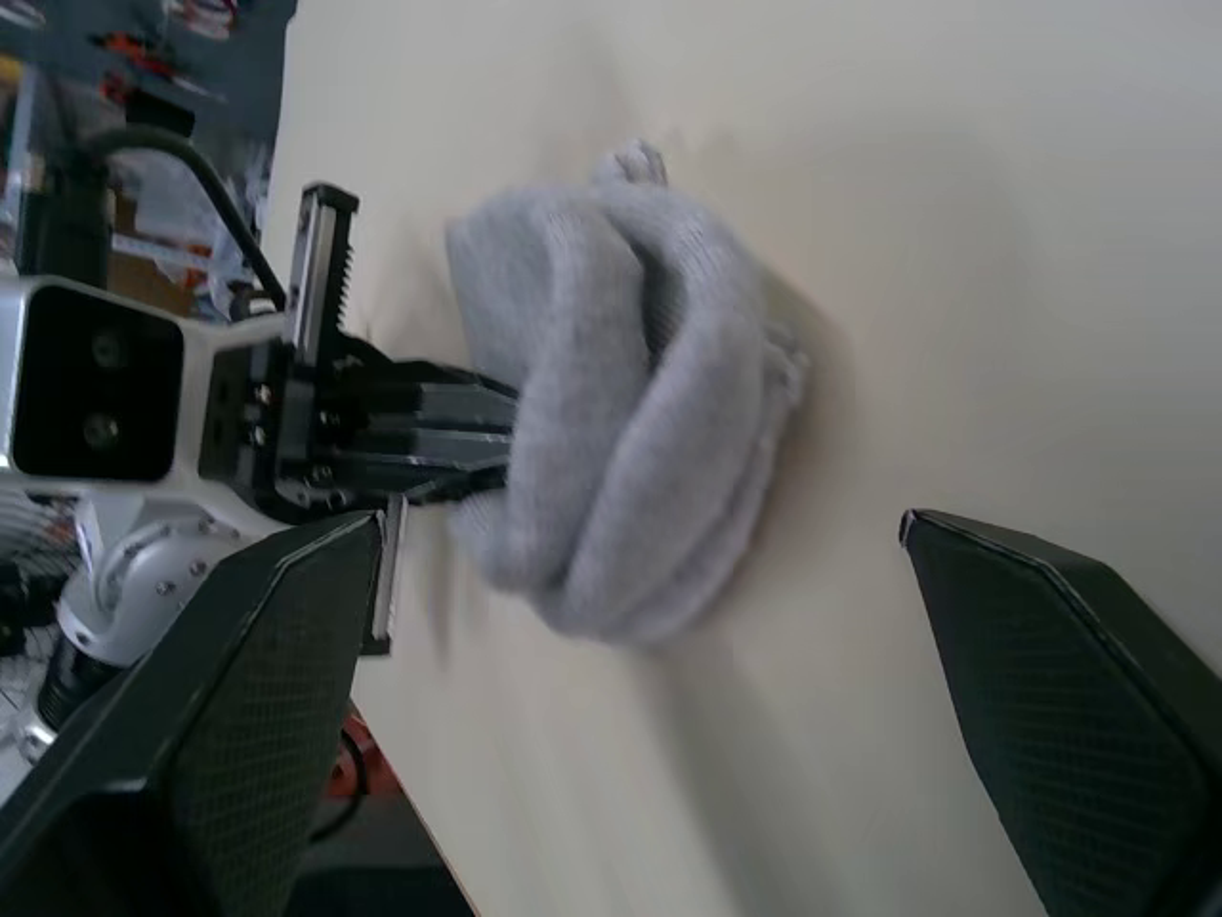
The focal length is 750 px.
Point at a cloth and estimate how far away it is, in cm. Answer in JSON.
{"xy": [613, 300], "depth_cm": 11.3}
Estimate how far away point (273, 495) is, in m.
0.193
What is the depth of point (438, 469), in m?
0.176
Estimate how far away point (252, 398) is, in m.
0.190
